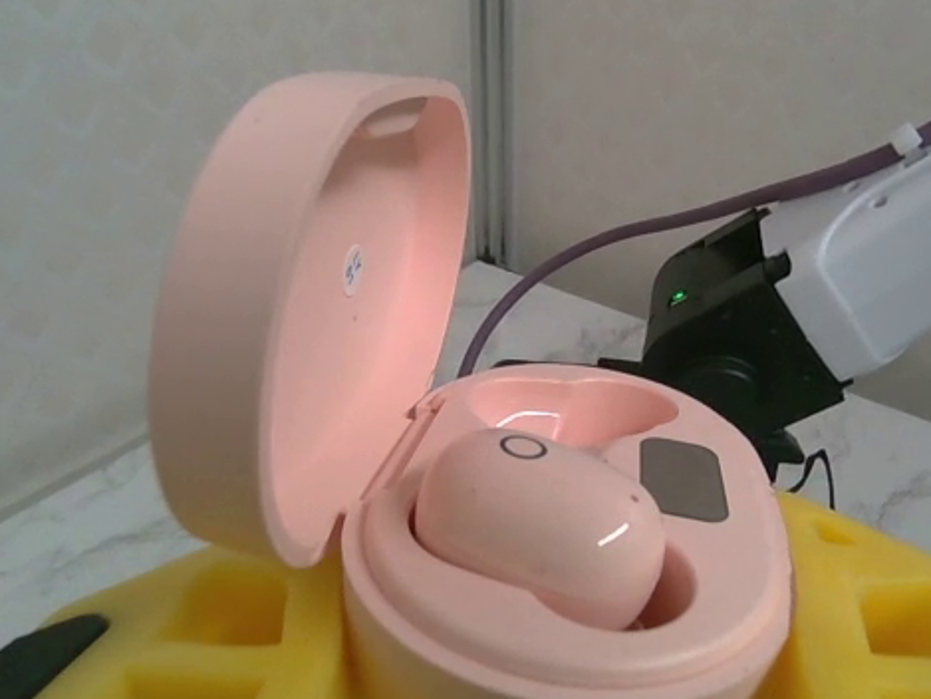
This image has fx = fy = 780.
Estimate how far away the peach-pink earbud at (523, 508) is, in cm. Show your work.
Real size ≈ 2.1 cm
Edge pixels: (431, 466), (659, 572)
Size in pixels = √((659 - 431)² + (572 - 466)²) = 251 px
Distance from the camera = focal length × real size / size in pixels = 780 × 2.1 / 251 = 6.5 cm
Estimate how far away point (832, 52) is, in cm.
67.6
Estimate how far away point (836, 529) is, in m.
0.076
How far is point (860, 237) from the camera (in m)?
0.253
